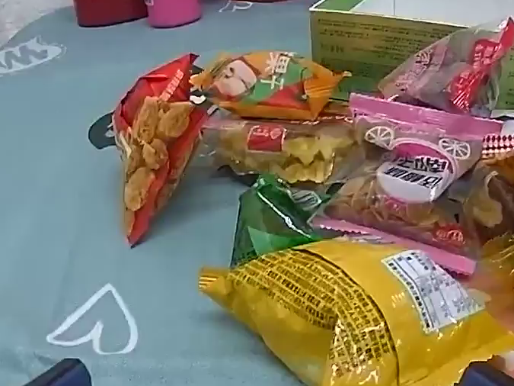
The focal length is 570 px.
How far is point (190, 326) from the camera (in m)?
0.246
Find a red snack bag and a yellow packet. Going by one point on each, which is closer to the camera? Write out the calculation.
Red snack bag: at (158, 117), depth ≈ 27.6 cm
Yellow packet: at (369, 324), depth ≈ 17.6 cm
Depths: 17.6 < 27.6
Answer: yellow packet
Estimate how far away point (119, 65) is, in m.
0.533
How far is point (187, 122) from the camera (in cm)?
27.0
